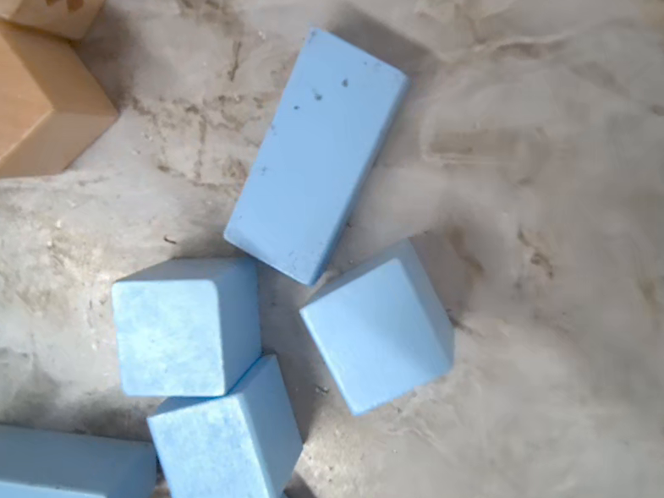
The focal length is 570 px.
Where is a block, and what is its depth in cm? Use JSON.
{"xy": [344, 90], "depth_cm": 15.1}
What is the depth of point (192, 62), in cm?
17.0
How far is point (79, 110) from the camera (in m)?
0.156
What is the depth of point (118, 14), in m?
0.171
